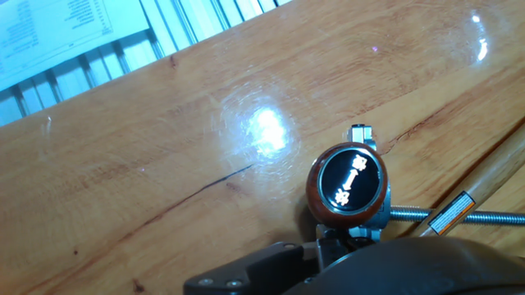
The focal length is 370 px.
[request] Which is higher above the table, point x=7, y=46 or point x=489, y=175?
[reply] point x=489, y=175
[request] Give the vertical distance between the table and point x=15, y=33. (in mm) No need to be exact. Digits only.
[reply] 16
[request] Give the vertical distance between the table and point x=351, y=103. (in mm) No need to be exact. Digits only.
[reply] 0
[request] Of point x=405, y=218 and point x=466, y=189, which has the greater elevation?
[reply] point x=466, y=189
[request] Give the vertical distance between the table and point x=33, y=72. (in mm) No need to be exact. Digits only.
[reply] 23
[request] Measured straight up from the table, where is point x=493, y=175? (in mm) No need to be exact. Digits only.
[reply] 44
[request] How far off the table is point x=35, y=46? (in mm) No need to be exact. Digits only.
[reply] 19
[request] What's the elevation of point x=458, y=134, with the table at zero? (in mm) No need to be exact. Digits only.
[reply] 0
